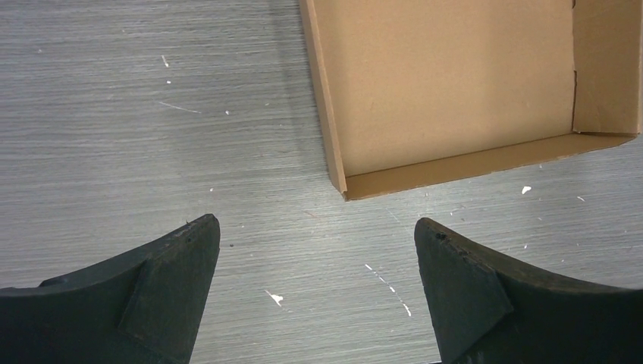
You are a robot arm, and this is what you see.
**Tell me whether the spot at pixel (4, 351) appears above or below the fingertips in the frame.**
below

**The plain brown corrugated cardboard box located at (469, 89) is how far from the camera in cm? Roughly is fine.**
31

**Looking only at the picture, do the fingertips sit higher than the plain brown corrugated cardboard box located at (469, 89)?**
no

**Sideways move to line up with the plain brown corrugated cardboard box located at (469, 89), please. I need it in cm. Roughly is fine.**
right by 14

